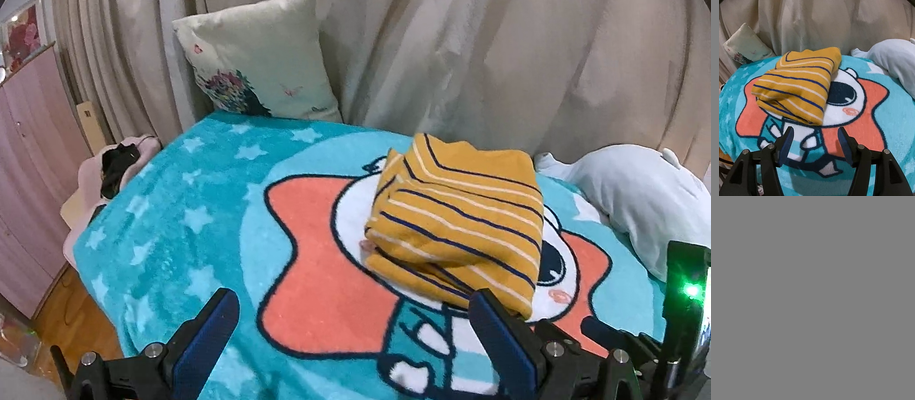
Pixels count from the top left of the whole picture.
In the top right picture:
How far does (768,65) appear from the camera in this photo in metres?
0.40

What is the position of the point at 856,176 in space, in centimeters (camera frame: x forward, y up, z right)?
(4.1, -5.2, 2.7)

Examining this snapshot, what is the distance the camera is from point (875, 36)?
0.900 feet

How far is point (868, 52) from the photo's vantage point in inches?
13.43

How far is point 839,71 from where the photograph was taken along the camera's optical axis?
0.998 feet

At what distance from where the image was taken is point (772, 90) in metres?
0.21

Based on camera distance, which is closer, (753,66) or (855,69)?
(855,69)

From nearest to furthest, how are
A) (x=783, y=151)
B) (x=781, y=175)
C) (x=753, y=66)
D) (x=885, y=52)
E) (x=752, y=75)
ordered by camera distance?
(x=783, y=151) → (x=781, y=175) → (x=885, y=52) → (x=752, y=75) → (x=753, y=66)

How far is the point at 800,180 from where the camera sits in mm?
130

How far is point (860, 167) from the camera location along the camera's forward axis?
0.05 m

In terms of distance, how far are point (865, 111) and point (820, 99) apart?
117 mm

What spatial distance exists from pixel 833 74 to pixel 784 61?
17.0cm

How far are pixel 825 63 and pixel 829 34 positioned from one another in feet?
0.75

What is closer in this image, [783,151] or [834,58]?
[783,151]

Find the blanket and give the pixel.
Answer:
(900,135)

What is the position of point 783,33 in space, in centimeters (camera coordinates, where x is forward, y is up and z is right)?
(35.5, 32.3, -16.1)

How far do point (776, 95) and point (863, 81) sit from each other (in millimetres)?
254

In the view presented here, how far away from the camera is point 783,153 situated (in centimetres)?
7.2
